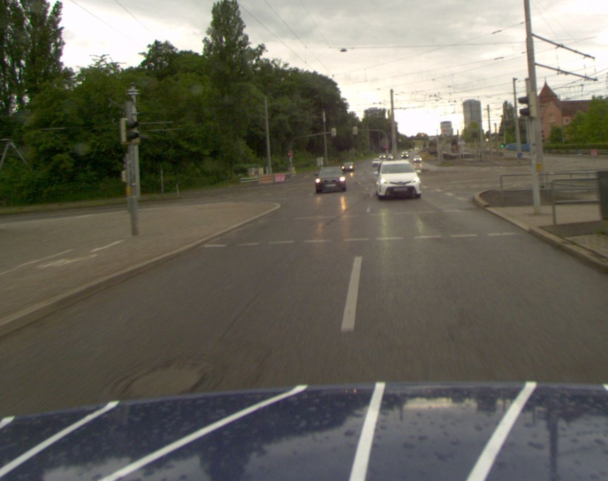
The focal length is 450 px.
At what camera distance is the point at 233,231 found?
11.7 m

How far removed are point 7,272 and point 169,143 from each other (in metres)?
42.3

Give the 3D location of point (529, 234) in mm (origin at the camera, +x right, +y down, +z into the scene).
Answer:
(4192, -64, 7800)

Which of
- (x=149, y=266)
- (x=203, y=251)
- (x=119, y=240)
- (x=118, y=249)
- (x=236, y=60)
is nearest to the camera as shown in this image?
(x=149, y=266)

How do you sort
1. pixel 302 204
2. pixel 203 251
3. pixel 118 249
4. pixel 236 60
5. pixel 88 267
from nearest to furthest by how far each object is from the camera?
pixel 88 267
pixel 203 251
pixel 118 249
pixel 302 204
pixel 236 60

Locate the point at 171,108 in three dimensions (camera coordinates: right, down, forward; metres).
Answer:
(-14.91, -15.28, 52.93)

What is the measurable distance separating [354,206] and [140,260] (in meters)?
9.39

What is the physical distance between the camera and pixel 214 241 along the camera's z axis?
33.7 ft

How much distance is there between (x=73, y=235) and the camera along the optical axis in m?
16.5

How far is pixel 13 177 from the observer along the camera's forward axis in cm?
4689

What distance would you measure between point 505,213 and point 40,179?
47.4 metres

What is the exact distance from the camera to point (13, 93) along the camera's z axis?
60491 millimetres

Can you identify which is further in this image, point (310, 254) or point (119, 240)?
point (119, 240)

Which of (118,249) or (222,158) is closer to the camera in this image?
(118,249)

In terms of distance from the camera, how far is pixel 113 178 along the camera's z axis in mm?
48650

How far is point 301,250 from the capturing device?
8.65 metres

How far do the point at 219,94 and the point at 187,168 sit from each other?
343 inches

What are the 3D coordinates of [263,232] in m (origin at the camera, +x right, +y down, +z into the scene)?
(-0.91, -0.23, 11.47)

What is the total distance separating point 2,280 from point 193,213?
901 cm

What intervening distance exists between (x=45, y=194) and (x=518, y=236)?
4796 centimetres

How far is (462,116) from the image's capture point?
214 feet

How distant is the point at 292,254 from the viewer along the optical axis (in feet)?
27.3

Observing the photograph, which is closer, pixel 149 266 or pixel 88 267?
pixel 149 266
